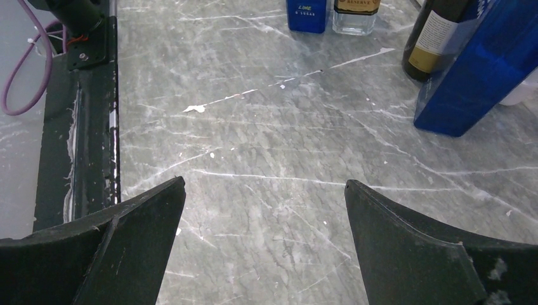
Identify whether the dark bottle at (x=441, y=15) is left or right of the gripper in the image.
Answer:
Right.
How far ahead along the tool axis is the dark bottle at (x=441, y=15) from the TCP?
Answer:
~217 mm.
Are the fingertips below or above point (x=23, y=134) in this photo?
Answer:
Below.
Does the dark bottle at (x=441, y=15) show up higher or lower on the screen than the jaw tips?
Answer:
Higher.
